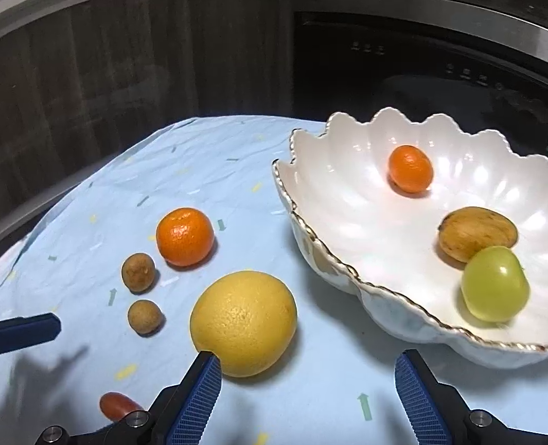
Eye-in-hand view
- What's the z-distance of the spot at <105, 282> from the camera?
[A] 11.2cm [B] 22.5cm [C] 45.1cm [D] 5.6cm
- [B] 22.5cm
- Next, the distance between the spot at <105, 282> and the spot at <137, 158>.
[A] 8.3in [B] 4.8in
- [A] 8.3in
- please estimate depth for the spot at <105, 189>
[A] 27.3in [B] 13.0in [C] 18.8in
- [B] 13.0in
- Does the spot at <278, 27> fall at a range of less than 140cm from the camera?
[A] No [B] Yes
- [B] Yes
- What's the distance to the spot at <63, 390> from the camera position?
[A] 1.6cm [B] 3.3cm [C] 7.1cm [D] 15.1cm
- [D] 15.1cm
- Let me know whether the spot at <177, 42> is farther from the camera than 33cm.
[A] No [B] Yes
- [B] Yes
